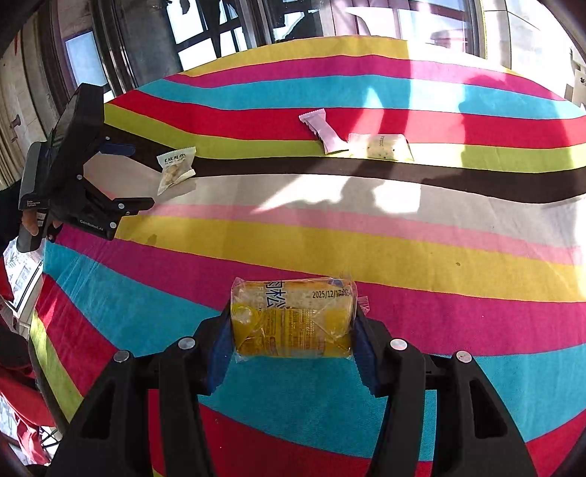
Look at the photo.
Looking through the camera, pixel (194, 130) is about 336 mm away.
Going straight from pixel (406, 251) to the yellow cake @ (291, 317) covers 109 mm.
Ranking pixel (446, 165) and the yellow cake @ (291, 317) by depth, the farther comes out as pixel (446, 165).
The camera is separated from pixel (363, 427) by 84 mm.
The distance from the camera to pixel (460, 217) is 171 mm.
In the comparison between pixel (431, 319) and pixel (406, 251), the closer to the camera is pixel (431, 319).
